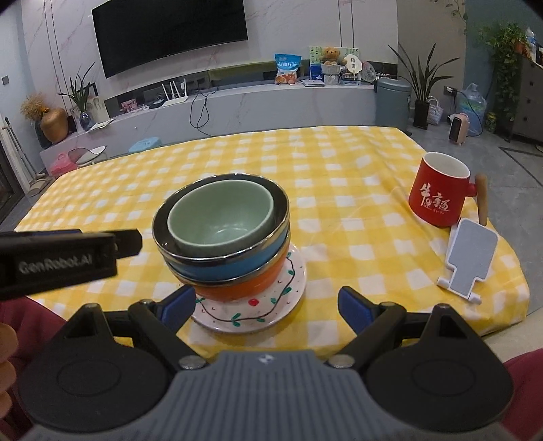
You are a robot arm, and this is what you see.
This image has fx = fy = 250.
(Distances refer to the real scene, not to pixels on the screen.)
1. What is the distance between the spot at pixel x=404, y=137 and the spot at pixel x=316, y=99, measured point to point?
approx. 49.8 in
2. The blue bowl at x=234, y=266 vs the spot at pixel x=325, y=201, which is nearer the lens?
the blue bowl at x=234, y=266
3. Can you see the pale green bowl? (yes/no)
yes
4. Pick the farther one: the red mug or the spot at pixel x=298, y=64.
the spot at pixel x=298, y=64
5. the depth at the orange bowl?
approx. 8.6 in
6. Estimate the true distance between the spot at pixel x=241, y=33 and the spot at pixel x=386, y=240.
approx. 73.2 in
